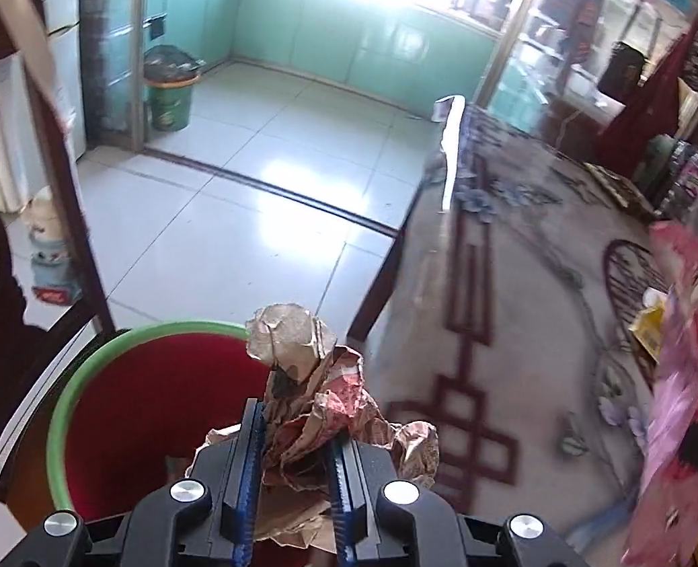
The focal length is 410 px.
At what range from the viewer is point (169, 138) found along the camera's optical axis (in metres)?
1.695

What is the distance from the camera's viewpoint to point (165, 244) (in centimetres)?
127.8

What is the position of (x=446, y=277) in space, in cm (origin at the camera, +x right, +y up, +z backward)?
(8.6, 0.6, -35.8)

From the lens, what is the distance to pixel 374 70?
96.33 inches

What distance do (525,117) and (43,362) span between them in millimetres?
1404

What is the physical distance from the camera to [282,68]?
256.4cm

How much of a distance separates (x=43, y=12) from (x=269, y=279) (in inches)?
42.13

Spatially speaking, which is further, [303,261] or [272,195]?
[272,195]

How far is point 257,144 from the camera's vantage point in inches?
71.98

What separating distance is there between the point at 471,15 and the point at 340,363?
2.875m

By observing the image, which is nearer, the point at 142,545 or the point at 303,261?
the point at 142,545

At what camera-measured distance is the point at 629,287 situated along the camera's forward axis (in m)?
0.478

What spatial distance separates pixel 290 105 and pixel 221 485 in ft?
7.909

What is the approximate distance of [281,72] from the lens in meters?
2.553

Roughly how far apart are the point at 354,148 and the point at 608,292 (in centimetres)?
176.3

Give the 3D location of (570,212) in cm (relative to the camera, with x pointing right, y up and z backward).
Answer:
(33.8, 11.1, -55.8)

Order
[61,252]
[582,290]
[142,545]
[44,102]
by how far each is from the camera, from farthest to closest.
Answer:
[61,252] > [582,290] > [44,102] > [142,545]

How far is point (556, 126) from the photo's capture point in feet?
3.788

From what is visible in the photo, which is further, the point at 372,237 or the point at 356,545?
the point at 372,237

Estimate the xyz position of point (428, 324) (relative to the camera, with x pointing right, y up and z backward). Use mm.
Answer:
(62, -31, -316)

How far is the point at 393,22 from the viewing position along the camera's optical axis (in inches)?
86.55

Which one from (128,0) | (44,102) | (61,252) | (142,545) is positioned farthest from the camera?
(128,0)

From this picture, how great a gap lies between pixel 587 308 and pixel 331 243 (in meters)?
1.153
